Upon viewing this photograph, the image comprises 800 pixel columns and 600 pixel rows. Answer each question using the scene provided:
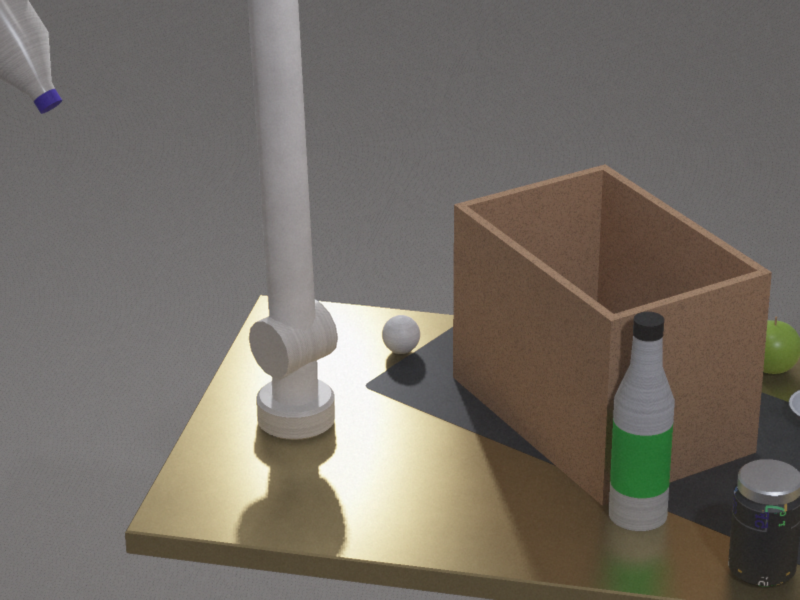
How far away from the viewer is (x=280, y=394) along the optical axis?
2.357 meters

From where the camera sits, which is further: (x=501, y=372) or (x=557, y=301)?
(x=501, y=372)

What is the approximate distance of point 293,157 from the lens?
2225 millimetres

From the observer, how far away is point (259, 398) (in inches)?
93.43

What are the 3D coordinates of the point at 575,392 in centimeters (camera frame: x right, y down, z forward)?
(18.1, 9.5, 223.8)

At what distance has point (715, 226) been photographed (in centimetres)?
470.0

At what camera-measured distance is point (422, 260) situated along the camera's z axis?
14.995 feet

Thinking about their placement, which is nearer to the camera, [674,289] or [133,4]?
[674,289]

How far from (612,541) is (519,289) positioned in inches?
11.27

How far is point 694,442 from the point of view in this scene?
2278 millimetres

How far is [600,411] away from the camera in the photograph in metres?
2.203

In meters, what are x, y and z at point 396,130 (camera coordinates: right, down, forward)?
(-0.008, -0.402, 5.148)

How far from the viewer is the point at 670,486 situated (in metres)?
2.278

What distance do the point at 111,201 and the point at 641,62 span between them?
1476 millimetres

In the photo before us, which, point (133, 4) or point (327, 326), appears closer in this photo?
point (327, 326)

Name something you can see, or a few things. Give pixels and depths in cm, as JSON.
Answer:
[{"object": "bottle", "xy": [642, 432], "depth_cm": 215.0}]

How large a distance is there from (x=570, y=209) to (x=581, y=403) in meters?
0.297

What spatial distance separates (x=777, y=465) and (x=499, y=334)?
0.376m
